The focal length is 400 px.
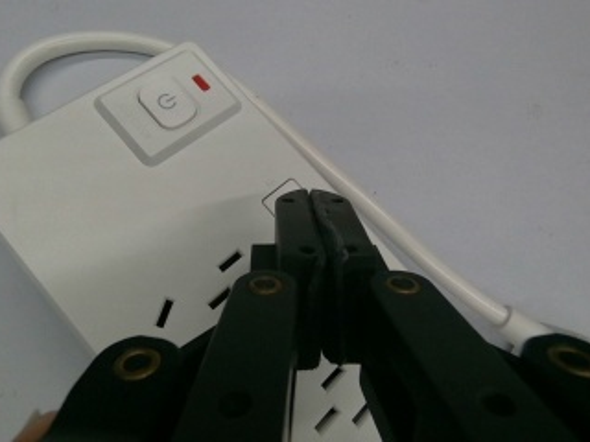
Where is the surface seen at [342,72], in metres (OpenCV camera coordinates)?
(0.021, -0.068, 0.185)

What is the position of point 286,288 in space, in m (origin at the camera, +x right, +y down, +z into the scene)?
(-0.002, 0.012, 0.072)

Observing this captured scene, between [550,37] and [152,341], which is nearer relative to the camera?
[152,341]

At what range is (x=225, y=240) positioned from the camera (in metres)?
0.120

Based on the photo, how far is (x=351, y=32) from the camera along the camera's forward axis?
19.5 centimetres

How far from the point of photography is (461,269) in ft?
0.544

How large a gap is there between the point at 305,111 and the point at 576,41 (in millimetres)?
180

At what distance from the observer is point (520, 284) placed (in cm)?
17.0

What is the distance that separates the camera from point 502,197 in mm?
183

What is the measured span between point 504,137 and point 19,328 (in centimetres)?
21.5

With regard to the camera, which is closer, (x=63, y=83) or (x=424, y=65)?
(x=63, y=83)

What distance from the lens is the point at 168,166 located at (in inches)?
4.84

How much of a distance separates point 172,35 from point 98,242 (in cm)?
10.4

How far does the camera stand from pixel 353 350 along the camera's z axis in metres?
0.081

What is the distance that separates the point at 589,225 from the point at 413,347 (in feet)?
0.586

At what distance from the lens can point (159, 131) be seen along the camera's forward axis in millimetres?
124

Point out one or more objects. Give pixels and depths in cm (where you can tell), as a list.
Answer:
- power button [166, 104]: 12.7 cm
- cord [408, 249]

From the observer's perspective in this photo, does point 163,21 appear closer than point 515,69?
Yes
